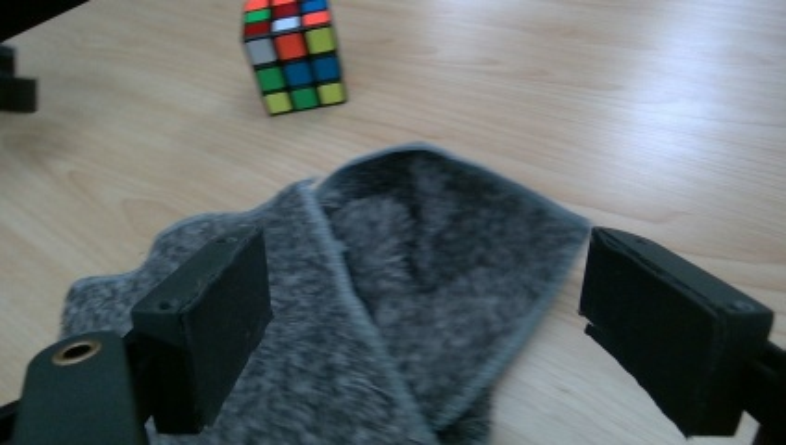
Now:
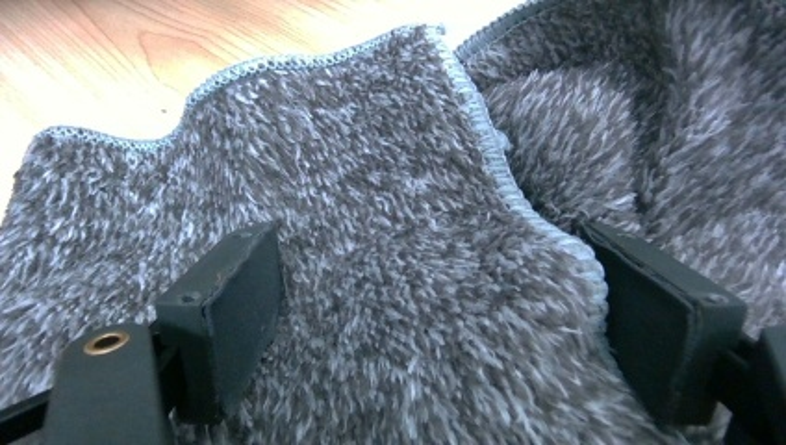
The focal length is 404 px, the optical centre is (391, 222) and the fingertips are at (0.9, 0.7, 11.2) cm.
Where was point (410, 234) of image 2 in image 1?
[286, 309]
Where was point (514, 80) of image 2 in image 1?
[349, 202]
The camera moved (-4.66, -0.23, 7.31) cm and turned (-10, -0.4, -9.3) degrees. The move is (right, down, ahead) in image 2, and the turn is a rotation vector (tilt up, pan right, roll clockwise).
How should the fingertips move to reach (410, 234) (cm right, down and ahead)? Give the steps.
Same point in image 1: (286, 309)
Lens distortion: small
Without the rotation = (286, 309) rotated by (10, 0.4, 9.3) degrees = (284, 220)
Disparity in x = 284 - 410 = -126 px
Pixels from centre = 284 - 391 = -107 px
Depth = (focal length × move right - pixels from centre × move ahead) / disparity = (404 × (-4.66) - (-107) × 7.31) / (-126) = (-1882.64 - (-782.17)) / (-126) = -1100.47 / (-126) = 8.7 cm
Right of the camera = (x - centre x) × depth / focal length = (410 - 391) × 8.7 / 404 = 0.4 cm
Down from the camera = (y - centre y) × depth / focal length = (234 - 222) × 8.7 / 404 = 0.3 cm
From the fingertips = (right, down, depth) - fingertips = (0.4, 0.3, 8.7) - (0.9, 0.7, 11.2) = (-0.5, -0.4, -2.5) cm
Between the fingers? maybe
